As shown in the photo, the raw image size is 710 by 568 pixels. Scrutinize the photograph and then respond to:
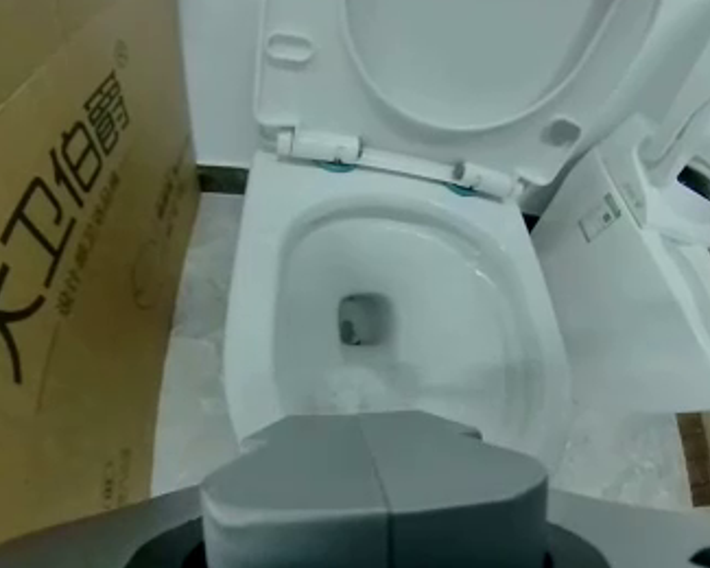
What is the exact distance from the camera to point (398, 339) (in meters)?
0.500

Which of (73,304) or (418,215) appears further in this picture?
(418,215)

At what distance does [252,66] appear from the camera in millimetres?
541

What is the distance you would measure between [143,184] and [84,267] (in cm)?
18.9

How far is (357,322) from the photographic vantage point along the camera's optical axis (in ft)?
1.840

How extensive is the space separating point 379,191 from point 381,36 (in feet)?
0.544

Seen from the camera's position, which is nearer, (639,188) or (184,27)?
(184,27)

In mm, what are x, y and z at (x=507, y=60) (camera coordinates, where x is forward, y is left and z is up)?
(274, -148, 222)

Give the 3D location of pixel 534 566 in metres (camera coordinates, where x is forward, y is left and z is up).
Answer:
(0.052, -0.039, -0.061)

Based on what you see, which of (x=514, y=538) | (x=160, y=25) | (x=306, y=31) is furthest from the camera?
(x=160, y=25)

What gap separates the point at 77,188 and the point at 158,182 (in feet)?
0.773

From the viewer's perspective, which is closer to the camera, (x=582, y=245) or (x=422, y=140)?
(x=422, y=140)

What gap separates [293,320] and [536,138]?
14.00 inches

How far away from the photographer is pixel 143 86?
378 mm

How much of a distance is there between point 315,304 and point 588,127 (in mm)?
402

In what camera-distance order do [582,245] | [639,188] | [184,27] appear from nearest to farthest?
[184,27], [639,188], [582,245]

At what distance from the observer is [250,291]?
0.274 meters

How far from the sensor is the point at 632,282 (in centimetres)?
52.8

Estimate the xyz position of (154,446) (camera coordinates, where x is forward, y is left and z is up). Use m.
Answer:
(0.489, 0.355, -0.281)

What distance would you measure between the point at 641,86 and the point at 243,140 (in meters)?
0.882

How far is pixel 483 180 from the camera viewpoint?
1.243 feet

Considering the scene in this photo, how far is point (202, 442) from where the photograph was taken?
52.1 cm

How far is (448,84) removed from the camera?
297 millimetres
